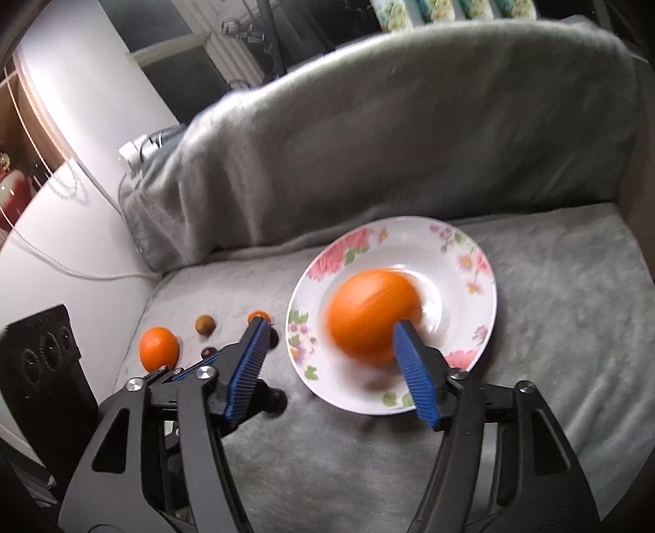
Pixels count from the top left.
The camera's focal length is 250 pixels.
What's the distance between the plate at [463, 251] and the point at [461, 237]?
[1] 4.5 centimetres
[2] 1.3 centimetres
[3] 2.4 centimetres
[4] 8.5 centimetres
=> [2]
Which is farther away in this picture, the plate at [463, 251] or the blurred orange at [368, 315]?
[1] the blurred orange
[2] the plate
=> [2]
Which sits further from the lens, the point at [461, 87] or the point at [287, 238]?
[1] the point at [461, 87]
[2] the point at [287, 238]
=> [2]
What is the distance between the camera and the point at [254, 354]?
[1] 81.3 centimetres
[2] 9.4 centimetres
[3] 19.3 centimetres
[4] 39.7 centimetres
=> [2]
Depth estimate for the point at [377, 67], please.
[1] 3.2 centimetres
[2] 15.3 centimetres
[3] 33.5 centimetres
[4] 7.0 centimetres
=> [2]
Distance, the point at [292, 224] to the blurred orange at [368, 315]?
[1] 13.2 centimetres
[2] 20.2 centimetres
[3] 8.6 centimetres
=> [2]
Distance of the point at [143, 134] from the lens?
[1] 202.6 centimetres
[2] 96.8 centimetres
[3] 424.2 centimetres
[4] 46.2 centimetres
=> [4]
